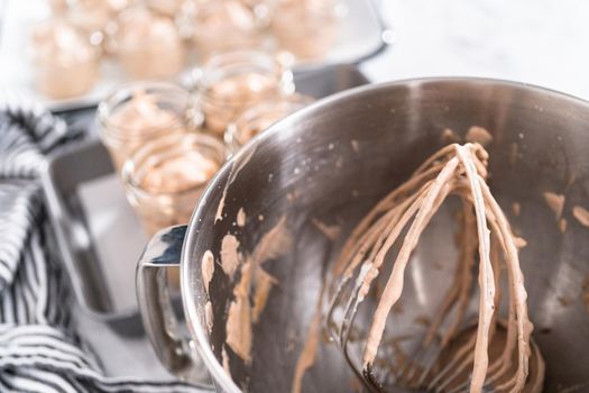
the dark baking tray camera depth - 31.6 inches.
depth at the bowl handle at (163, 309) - 24.1 inches.
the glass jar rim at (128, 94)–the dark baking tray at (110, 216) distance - 3.6 inches.
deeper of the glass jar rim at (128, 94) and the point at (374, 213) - The glass jar rim at (128, 94).
